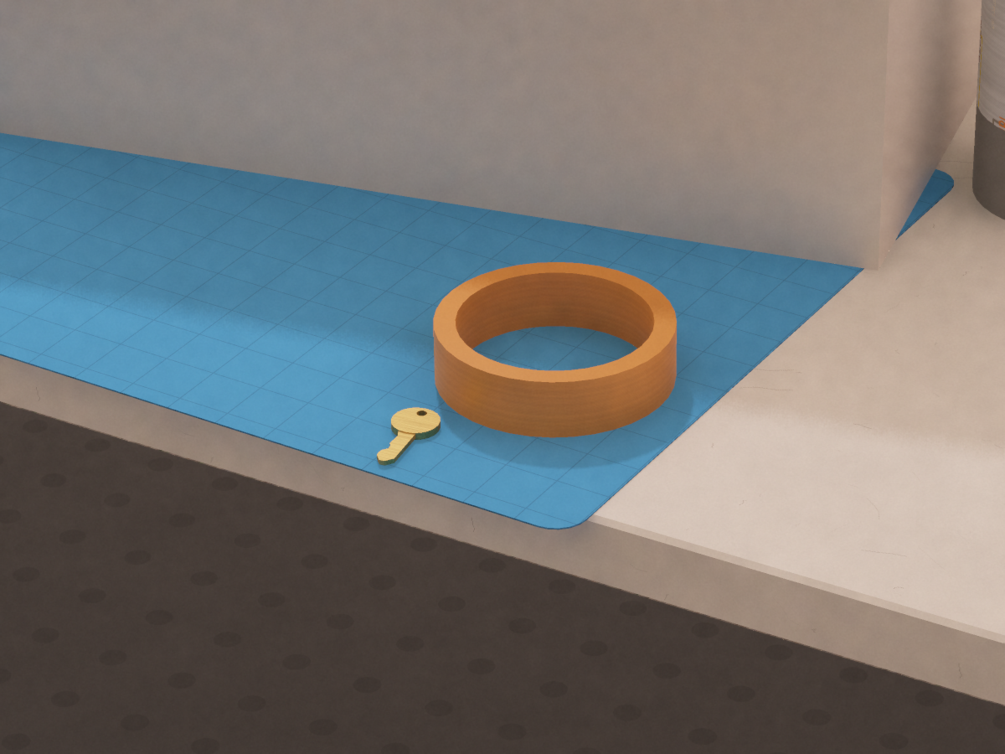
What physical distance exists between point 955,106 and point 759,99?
0.145 metres

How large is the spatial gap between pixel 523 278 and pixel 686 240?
0.100 metres

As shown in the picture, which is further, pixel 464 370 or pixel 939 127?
pixel 939 127

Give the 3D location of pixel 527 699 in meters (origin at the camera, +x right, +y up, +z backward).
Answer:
(0.015, -0.194, -2.453)

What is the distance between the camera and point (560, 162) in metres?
1.666

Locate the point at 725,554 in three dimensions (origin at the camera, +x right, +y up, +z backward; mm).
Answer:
(80, -63, -1463)

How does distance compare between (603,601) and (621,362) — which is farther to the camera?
(603,601)

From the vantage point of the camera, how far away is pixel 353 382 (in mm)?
1568

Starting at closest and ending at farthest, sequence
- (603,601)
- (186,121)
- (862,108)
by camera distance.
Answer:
(862,108), (186,121), (603,601)

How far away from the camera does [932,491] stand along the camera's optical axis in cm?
149.7

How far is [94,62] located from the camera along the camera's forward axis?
5.642ft

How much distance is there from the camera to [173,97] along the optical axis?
5.626 feet

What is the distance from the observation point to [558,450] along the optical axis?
1.524m

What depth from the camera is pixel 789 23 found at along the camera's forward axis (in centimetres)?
160.0

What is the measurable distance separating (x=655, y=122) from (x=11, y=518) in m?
1.080

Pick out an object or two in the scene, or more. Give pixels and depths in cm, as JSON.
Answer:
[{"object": "key", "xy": [409, 431], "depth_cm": 153.0}]

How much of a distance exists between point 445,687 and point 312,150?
813 mm

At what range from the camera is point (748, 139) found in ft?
5.352
